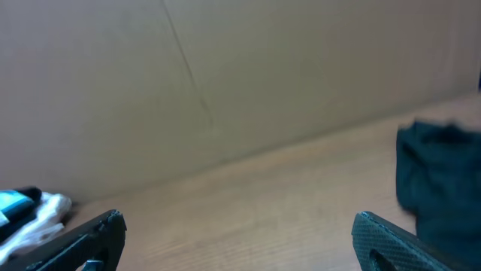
How long is a straight line from the fingertips to the black garment located at column 438, row 170? about 41.0 centimeters
